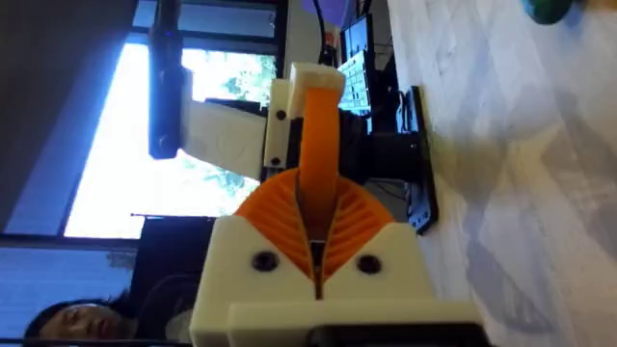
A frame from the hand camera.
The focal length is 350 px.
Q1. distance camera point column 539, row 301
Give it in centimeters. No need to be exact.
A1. 24 centimeters.

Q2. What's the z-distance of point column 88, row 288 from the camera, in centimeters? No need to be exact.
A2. 209 centimeters.

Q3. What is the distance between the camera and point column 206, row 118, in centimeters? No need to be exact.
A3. 33 centimeters.

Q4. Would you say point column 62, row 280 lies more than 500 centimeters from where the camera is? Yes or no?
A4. No.

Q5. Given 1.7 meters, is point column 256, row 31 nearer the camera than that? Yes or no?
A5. No.

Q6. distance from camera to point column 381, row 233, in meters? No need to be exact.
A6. 0.13 meters.

